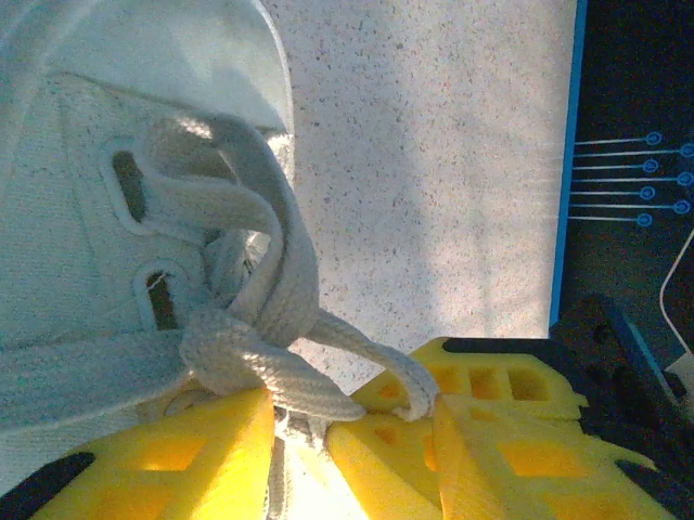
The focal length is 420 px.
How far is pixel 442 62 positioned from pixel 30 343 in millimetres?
299

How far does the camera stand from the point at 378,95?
9.86 inches

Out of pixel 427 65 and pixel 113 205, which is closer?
pixel 113 205

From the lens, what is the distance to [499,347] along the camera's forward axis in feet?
0.406

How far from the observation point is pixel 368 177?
250mm

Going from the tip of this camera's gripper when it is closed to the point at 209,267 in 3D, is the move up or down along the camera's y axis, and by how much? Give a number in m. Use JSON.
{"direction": "up", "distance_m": 0.032}

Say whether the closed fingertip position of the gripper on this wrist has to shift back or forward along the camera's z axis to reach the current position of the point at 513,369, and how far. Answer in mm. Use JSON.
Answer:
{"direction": "forward", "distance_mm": 25}

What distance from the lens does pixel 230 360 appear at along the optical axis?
3.42 inches

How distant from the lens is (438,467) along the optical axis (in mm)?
88

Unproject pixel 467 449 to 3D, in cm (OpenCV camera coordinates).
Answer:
(1.9, 3.0, 6.6)

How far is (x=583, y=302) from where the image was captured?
14.6 centimetres

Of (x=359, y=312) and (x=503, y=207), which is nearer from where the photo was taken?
(x=359, y=312)

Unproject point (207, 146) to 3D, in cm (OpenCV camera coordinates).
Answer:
(-3.3, -2.6, 9.9)

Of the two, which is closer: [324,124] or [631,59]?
[324,124]

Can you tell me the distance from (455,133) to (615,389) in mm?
246

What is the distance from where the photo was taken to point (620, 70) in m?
0.589

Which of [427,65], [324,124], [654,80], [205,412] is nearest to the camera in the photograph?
[205,412]

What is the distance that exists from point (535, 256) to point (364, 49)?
1.206 feet

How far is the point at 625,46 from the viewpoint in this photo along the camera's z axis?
0.585m

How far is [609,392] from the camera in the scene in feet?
0.402

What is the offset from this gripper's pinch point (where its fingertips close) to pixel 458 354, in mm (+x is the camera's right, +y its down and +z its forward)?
(31, -7, 29)

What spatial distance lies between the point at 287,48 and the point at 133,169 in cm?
12.4

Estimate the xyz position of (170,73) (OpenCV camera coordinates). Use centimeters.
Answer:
(-4.4, -4.7, 10.6)

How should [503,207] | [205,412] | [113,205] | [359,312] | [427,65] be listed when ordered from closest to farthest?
[205,412]
[113,205]
[359,312]
[427,65]
[503,207]

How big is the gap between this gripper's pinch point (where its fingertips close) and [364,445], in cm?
1.2

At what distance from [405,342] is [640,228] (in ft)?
1.550

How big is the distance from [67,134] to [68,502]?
7.7 centimetres
